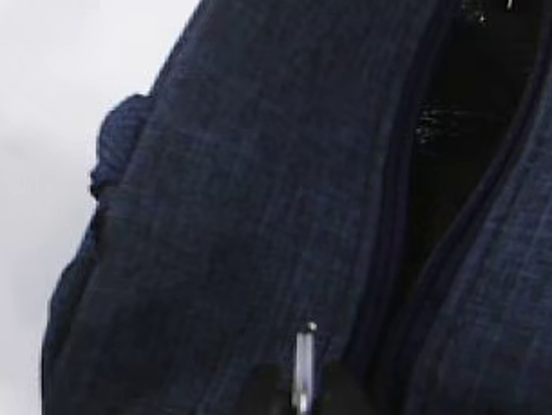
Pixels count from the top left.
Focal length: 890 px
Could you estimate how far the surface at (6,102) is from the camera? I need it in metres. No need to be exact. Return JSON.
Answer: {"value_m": 0.50}
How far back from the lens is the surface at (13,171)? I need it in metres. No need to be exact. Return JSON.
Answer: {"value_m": 0.47}
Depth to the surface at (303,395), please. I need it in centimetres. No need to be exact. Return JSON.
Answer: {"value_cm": 11}
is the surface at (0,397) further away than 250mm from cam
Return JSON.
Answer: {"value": true}
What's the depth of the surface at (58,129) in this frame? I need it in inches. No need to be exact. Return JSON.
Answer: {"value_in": 19}
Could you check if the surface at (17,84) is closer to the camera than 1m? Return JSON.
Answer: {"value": true}
